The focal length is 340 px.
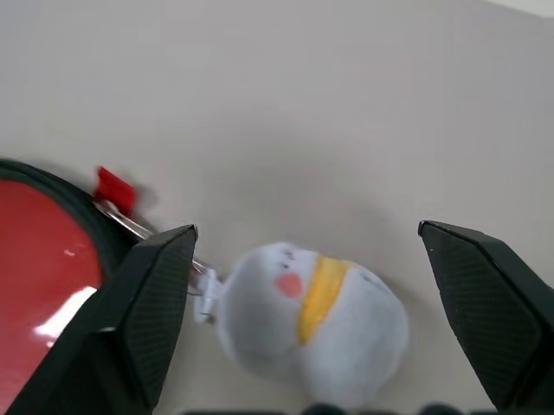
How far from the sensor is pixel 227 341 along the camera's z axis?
0.405ft

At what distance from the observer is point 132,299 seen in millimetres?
63

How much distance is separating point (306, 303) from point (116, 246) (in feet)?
0.280

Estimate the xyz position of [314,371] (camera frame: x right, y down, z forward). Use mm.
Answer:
(15, 58, 120)

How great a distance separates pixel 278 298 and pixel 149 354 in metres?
0.067

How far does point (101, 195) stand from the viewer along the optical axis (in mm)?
160

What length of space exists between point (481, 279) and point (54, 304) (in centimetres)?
15.4

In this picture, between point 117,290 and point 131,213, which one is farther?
point 131,213

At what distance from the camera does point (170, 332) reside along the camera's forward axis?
0.259 feet

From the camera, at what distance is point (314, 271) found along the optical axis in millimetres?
132

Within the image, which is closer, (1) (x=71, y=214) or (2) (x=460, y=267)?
(2) (x=460, y=267)

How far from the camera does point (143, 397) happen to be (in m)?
0.066

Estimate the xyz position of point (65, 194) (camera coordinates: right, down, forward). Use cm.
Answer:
(-9.5, -0.6, 15.5)

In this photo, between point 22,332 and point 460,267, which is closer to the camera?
point 460,267

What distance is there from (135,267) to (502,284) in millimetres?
75

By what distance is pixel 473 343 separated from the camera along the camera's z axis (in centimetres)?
7.7

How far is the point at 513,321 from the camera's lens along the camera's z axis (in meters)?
0.064

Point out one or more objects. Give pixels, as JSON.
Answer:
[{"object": "white plush charm", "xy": [316, 328]}]
